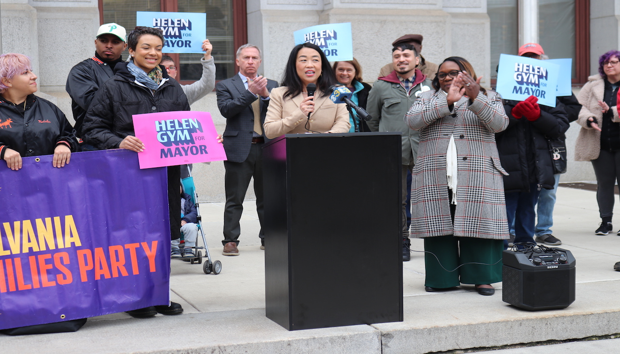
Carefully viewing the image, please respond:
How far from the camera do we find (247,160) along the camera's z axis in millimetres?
7145

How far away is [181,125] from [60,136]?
80 cm

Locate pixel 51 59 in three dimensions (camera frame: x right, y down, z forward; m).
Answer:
(-3.80, -1.73, 9.94)

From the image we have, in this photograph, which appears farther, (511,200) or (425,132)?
(511,200)

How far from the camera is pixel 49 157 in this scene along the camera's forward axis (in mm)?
4285

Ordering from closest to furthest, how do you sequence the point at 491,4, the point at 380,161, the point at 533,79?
the point at 380,161 < the point at 533,79 < the point at 491,4

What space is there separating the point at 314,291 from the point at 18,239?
73.7 inches

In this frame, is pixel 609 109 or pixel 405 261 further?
pixel 609 109

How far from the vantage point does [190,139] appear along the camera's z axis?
186 inches

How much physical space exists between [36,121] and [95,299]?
1215 mm

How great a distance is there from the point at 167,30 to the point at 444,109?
11.5ft

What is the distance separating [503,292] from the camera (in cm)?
480

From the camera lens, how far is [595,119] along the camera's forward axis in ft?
26.0

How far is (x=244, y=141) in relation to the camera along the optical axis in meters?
7.00

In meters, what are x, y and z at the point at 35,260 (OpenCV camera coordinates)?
(-1.72, 0.52, 4.23)

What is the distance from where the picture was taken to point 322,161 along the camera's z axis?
416 centimetres

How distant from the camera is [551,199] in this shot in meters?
7.43

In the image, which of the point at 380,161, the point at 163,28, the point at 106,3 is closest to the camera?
the point at 380,161

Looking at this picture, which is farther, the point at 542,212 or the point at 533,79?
the point at 542,212

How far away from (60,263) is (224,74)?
748cm

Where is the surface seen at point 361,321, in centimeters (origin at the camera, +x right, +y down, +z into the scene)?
(32, 91, 427)

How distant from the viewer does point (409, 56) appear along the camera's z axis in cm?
665

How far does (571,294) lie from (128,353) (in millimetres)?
2952
